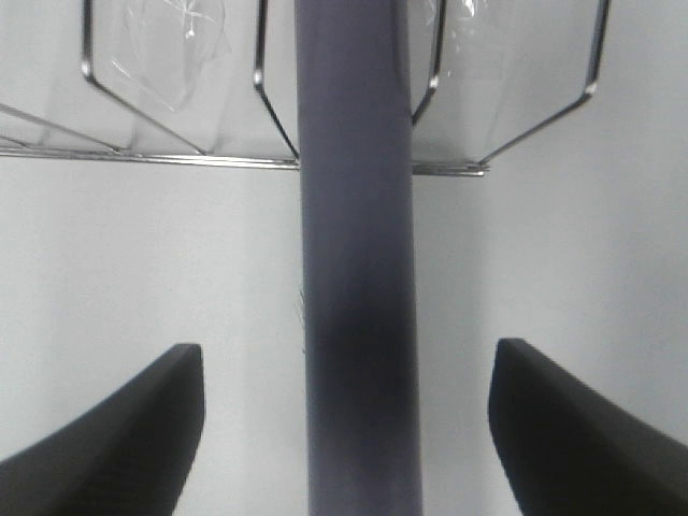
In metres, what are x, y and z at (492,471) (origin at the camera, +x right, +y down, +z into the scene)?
(0.062, 0.096, 0.225)

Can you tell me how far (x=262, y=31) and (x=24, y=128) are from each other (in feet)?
0.34

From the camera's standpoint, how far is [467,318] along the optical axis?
0.718ft

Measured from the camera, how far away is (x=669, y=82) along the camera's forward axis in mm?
206

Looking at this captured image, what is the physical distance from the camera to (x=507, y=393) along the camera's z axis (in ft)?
0.36

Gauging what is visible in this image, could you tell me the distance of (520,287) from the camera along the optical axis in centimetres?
21.7

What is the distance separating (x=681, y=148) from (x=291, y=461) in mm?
199

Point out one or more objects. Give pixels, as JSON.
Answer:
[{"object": "grey handle", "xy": [355, 216]}, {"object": "wire dish rack", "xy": [161, 157]}]

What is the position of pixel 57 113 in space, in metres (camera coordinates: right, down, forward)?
(-0.114, -0.050, 0.216)

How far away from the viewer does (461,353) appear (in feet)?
0.72

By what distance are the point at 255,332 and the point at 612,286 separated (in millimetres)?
145

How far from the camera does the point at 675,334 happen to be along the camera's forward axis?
0.711 feet

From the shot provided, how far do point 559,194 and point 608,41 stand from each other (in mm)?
60

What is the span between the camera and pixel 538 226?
0.703ft

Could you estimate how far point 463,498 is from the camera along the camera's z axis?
0.743ft
